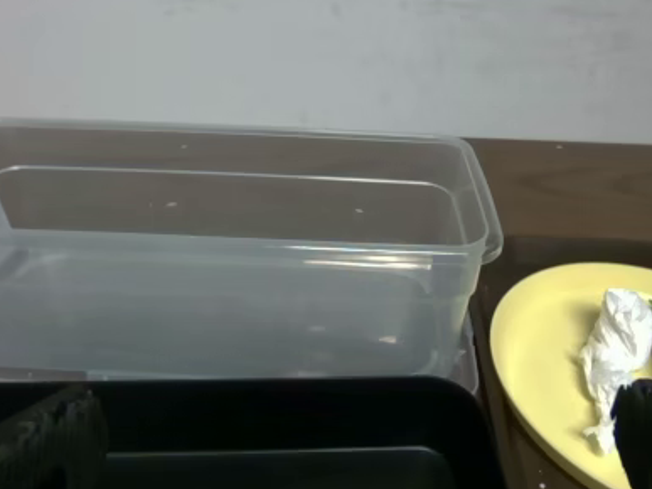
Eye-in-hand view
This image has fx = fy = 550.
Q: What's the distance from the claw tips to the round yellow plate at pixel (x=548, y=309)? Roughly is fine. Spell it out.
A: two hundred eighty-two millimetres
